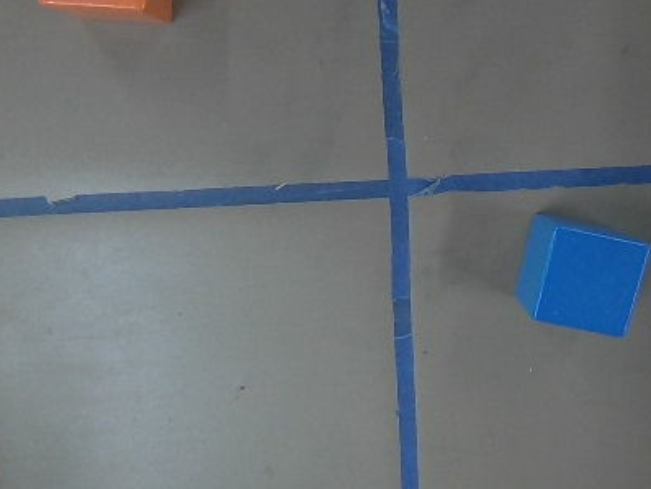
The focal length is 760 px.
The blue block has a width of 2.5 in.
